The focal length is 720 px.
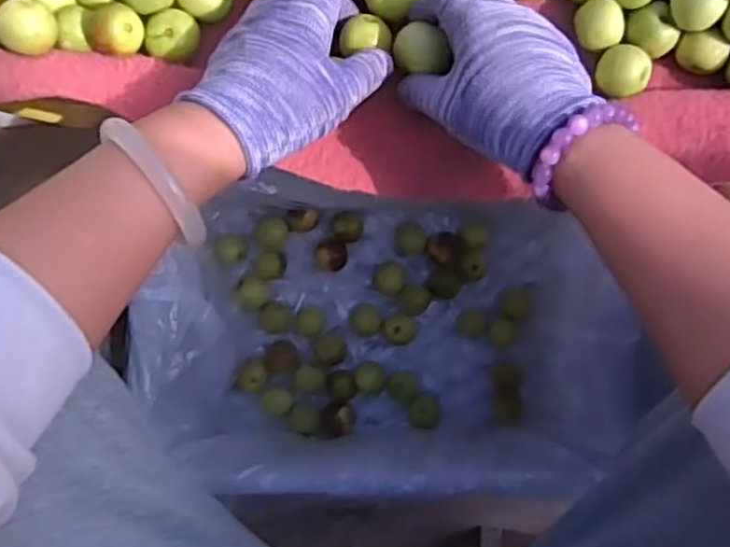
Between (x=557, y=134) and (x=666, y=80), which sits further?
(x=666, y=80)

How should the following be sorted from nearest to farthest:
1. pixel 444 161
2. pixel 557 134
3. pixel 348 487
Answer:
pixel 557 134 < pixel 444 161 < pixel 348 487

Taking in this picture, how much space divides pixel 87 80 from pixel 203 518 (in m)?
0.267

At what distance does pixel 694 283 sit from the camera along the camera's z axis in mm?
306

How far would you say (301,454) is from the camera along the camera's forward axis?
602mm

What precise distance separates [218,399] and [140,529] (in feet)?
1.053

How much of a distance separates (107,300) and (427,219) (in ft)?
1.593

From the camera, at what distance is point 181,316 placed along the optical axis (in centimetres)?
59.8

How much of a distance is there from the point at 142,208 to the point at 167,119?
0.161 feet

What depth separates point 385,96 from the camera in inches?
17.89

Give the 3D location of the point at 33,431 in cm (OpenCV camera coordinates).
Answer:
(-14.1, 6.7, 31.4)

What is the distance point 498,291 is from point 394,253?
4.66 inches

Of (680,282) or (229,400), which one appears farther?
(229,400)

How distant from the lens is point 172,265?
58.9 cm

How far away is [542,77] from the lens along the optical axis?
0.365 meters

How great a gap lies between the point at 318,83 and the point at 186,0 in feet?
0.417

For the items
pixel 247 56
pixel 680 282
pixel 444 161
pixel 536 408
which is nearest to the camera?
pixel 680 282

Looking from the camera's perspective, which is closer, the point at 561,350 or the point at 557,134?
the point at 557,134

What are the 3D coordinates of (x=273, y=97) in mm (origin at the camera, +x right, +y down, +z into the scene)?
(-46, -90, 372)

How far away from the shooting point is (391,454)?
1.977 ft

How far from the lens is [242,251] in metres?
0.754

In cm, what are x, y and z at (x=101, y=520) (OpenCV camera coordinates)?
(-13.6, 12.8, 37.9)

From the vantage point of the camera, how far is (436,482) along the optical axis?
1.887 feet
